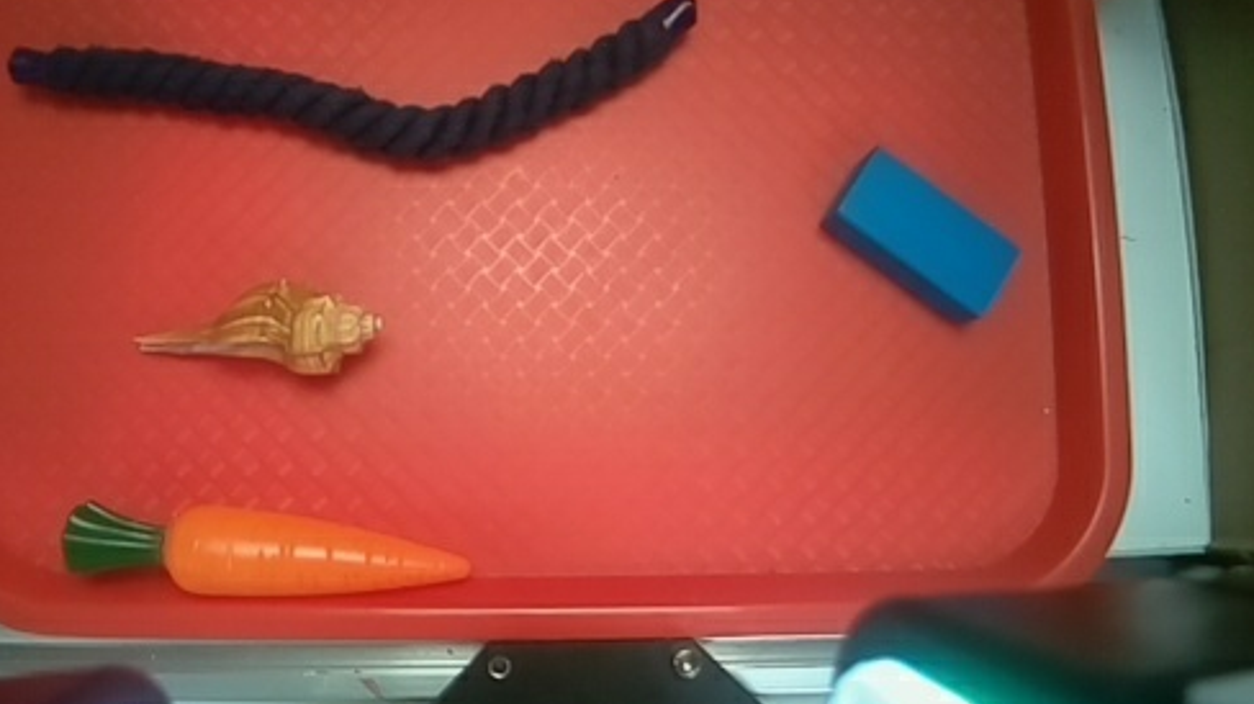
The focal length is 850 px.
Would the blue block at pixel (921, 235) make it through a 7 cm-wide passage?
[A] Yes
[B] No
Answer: A
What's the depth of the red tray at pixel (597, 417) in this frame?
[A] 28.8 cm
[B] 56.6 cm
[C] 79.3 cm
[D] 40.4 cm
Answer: A
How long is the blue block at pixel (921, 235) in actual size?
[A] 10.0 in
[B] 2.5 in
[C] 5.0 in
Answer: B
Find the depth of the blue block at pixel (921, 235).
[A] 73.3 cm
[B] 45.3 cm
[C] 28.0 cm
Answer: C
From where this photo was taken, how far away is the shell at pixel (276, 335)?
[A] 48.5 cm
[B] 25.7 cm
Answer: B
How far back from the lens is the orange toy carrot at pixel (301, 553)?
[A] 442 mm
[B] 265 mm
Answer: B
